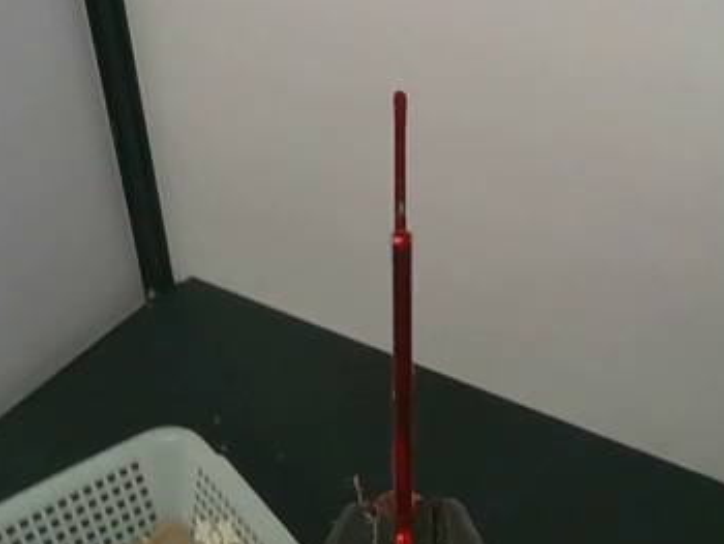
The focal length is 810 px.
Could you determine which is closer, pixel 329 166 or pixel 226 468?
pixel 226 468

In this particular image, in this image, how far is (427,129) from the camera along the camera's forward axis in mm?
733

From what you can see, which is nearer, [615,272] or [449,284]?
[615,272]

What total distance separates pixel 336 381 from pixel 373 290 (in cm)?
10.8

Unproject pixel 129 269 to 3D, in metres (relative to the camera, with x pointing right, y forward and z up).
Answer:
(-0.294, 1.031, 0.003)

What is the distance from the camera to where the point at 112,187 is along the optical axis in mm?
961

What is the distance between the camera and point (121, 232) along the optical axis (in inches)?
39.33

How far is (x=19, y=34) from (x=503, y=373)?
59.1 centimetres

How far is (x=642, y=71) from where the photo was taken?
1.967 ft

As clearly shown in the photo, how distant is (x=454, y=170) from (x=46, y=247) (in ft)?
1.531

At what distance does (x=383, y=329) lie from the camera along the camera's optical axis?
35.89 inches

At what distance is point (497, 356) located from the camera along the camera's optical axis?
0.837 meters

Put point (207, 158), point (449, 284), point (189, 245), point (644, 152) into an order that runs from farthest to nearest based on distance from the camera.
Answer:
point (189, 245) > point (207, 158) > point (449, 284) > point (644, 152)

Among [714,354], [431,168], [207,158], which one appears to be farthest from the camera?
[207,158]

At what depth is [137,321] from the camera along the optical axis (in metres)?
0.985

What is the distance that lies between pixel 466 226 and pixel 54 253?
467mm

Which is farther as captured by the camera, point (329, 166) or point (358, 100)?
point (329, 166)

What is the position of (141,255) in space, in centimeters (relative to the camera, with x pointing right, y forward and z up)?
(-28.0, 103.5, 2.1)

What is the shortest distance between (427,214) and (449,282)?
0.254ft

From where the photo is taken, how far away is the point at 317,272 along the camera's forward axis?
0.922 metres

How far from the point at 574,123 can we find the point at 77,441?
1.897 ft

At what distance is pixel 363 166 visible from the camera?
799mm

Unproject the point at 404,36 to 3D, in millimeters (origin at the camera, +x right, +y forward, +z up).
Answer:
(37, 696, 204)
